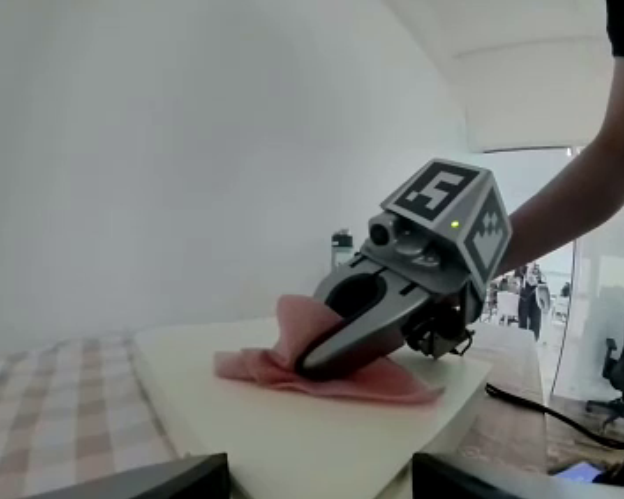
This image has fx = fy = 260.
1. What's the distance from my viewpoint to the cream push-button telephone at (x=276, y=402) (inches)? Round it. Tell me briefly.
I can't tell, because I don't see any cream push-button telephone.
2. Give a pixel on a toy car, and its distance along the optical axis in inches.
No toy car in view, so I can't say.
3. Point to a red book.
I don't see a red book.
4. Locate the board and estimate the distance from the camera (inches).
(x=288, y=454), 4 in
